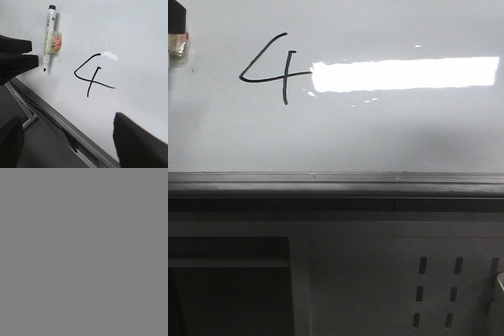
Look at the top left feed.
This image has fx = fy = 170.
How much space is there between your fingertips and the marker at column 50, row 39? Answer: 0.256 metres
